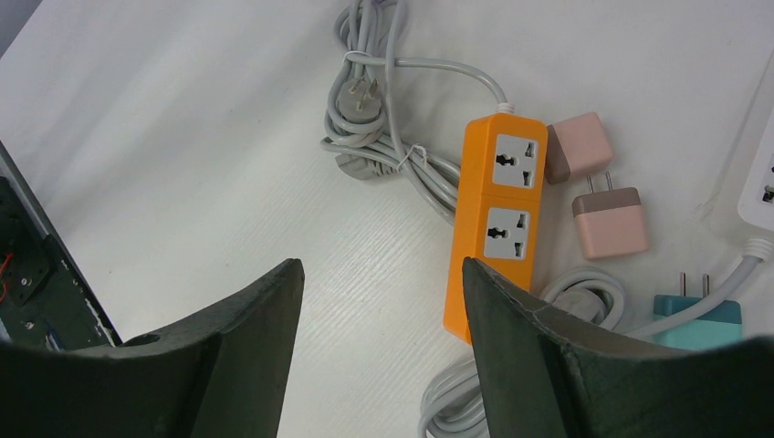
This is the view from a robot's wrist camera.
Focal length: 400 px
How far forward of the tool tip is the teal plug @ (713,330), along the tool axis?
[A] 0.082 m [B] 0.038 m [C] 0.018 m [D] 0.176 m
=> [C]
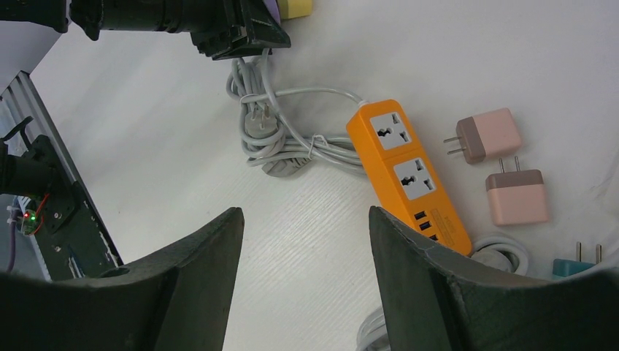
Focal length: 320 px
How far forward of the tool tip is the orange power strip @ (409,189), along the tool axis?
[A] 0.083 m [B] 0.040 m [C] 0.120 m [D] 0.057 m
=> [A]
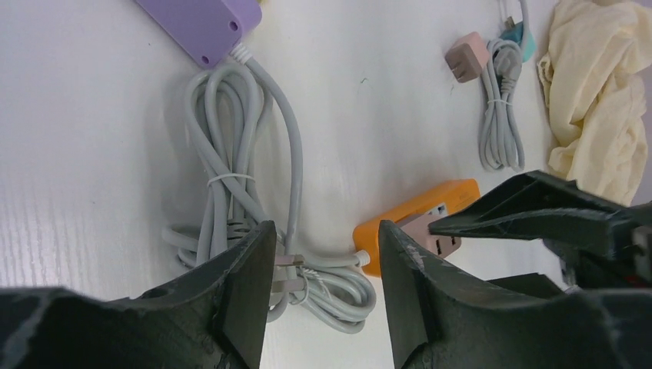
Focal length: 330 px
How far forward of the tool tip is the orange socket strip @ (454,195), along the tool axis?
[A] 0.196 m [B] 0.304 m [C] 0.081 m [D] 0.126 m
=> [D]
